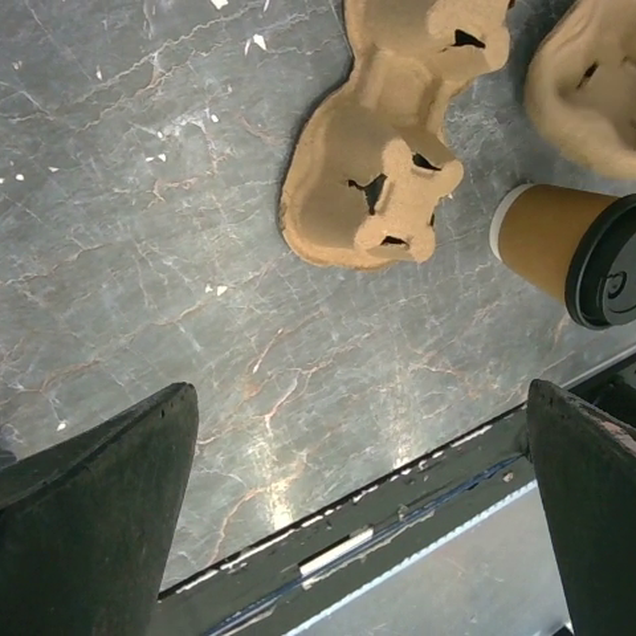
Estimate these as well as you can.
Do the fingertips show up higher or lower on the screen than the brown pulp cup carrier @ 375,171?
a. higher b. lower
b. lower
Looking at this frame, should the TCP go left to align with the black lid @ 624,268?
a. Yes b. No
b. No
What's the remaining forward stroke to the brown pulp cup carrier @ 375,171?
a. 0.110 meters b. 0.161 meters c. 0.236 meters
b. 0.161 meters
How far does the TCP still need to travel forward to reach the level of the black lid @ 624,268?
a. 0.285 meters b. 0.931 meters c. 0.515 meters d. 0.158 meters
d. 0.158 meters
